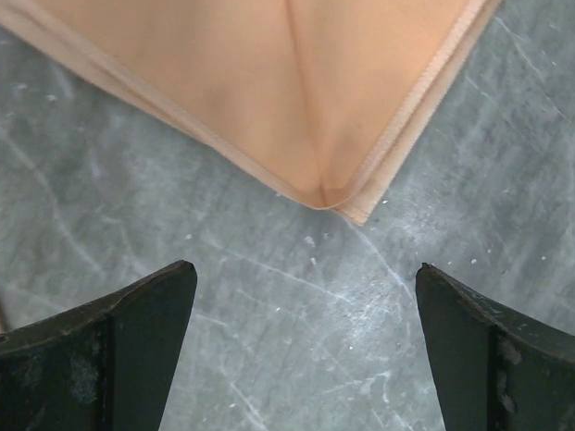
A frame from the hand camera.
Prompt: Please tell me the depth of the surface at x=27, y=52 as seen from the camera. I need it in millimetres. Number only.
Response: 223

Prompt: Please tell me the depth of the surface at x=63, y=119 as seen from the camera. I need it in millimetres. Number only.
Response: 230

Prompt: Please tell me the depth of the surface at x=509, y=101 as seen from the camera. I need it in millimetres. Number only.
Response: 215

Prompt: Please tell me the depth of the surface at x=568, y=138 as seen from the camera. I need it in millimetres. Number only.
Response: 218

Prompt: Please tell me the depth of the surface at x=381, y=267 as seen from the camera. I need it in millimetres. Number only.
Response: 242

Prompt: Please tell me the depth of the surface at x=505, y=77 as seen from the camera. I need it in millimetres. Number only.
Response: 213

